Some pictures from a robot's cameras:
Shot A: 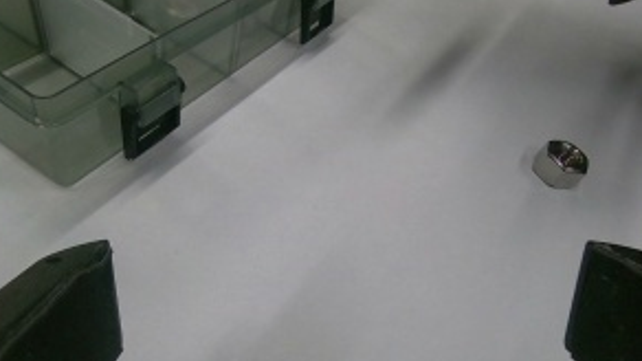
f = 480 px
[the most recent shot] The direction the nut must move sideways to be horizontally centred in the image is left.
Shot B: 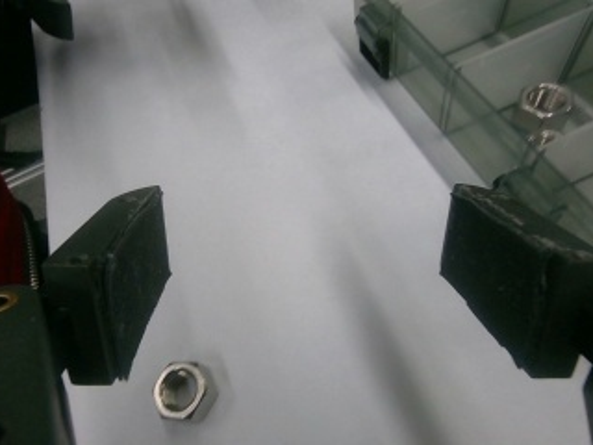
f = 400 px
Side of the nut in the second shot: left.
